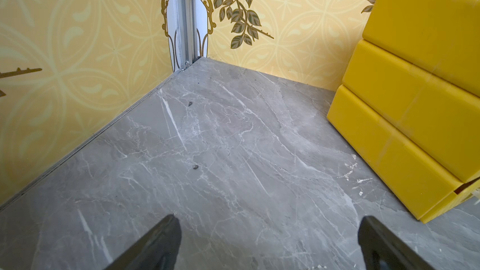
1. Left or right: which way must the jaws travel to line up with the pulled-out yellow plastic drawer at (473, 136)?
right
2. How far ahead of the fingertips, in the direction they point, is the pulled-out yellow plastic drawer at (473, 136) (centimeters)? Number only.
9.4
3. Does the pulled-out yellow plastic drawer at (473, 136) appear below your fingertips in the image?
no
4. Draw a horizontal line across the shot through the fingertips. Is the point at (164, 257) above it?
no
